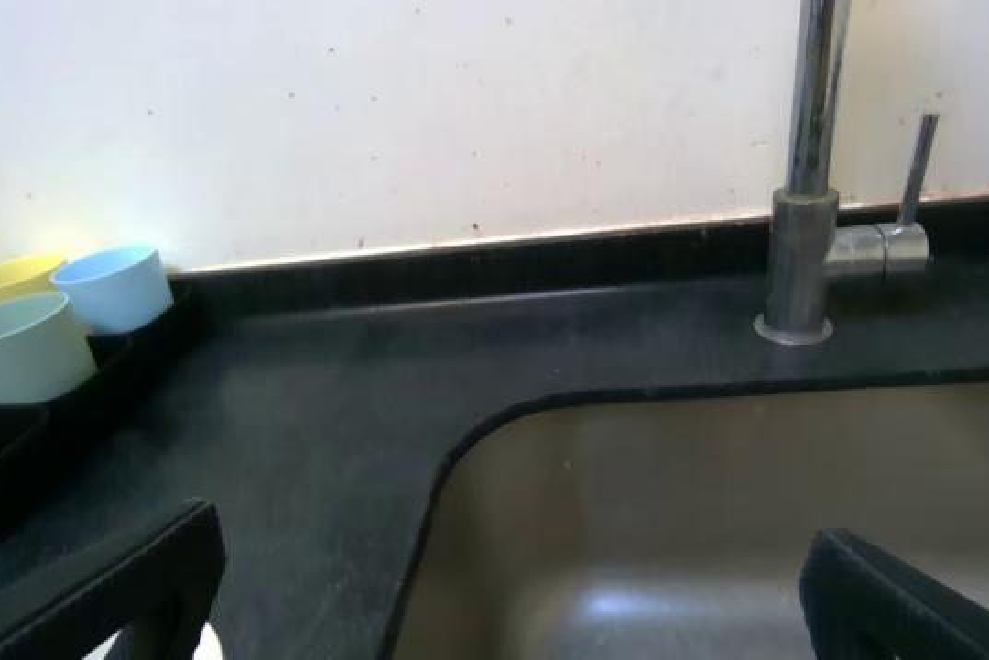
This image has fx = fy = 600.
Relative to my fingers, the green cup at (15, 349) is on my left.
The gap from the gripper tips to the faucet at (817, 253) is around 343 mm.
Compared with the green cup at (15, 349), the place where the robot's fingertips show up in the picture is lower.
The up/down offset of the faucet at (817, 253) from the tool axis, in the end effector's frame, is 55 mm down.
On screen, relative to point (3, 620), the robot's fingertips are higher.
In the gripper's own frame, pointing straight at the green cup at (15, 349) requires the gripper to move down.
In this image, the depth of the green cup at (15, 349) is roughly 381 mm.
